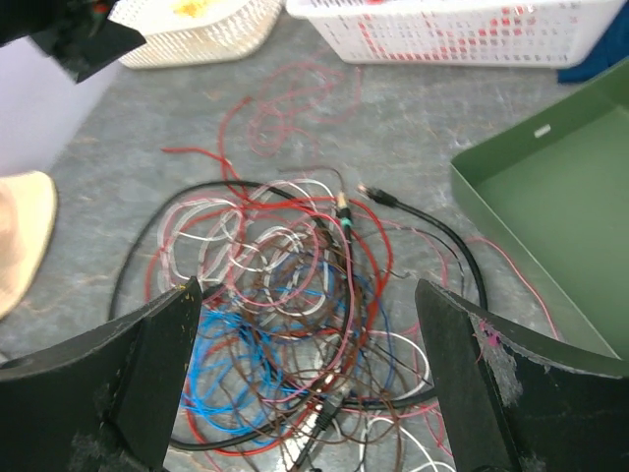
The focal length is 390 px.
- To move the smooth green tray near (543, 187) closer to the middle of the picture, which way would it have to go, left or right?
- Left
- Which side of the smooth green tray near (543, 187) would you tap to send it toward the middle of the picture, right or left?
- Right
